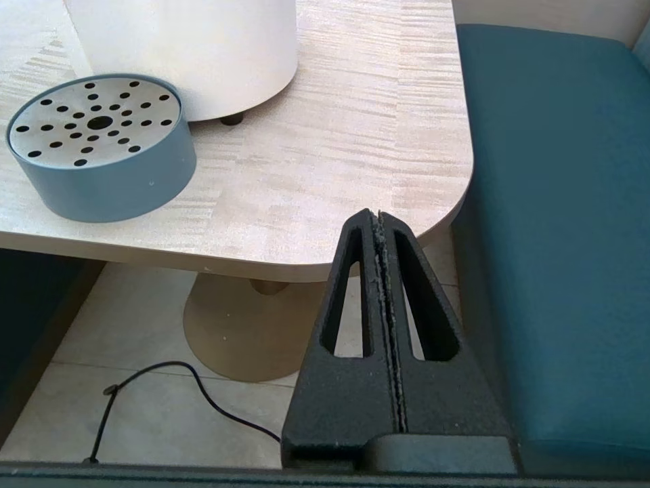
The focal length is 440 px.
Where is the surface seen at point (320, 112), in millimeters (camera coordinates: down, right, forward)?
(-125, -5, 415)

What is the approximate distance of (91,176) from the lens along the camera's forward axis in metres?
0.29

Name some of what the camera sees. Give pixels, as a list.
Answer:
- cable (171,364)

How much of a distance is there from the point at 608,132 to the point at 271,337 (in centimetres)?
88.5

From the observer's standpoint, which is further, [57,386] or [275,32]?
[57,386]

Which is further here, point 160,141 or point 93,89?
point 93,89

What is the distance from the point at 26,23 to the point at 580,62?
3.946ft

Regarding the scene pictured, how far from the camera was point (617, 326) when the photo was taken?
24.42 inches

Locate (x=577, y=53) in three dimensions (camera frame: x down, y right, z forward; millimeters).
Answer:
(-512, 677, 1153)

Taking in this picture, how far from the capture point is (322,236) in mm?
312

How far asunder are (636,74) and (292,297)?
1.05 metres

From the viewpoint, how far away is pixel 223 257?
300mm

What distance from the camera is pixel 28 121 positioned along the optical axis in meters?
0.32

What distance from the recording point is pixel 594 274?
67.9cm

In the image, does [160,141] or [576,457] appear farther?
[576,457]

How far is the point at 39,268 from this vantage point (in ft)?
3.06

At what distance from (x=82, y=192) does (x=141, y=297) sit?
3.057 ft

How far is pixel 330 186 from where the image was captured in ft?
1.14
